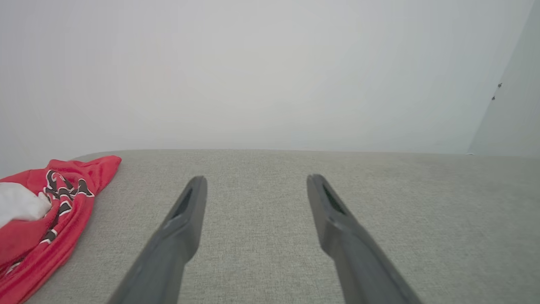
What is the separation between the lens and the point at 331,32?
0.539 metres

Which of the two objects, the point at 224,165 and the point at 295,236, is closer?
the point at 295,236

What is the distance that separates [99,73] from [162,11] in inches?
7.46

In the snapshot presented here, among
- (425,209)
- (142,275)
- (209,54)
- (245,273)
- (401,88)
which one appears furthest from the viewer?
(401,88)

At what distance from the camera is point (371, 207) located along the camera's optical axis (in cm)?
32.4

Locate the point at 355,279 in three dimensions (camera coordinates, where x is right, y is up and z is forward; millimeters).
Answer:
(22, -33, 67)

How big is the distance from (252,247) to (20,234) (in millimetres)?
209

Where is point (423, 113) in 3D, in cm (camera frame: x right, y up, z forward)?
(39.9, 10.0, 66.8)

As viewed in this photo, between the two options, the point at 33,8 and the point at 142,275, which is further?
the point at 33,8

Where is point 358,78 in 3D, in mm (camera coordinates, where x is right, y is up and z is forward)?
(207, 173, 597)

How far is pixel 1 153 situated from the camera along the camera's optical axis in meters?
0.556

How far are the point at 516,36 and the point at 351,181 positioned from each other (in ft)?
2.037

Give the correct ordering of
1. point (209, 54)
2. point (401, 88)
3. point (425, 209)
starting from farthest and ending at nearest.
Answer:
1. point (401, 88)
2. point (209, 54)
3. point (425, 209)

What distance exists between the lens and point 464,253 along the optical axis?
26.7cm

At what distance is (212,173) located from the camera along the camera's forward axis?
1.274 feet

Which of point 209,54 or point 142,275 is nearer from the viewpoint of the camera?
point 142,275

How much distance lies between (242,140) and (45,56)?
449 mm

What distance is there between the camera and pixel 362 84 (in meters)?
0.606

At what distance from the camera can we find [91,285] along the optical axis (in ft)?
0.735

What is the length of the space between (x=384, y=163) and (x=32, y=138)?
0.757m

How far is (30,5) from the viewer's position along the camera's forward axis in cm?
43.2

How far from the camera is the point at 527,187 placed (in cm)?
36.5

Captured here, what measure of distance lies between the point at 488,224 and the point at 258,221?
0.266 meters
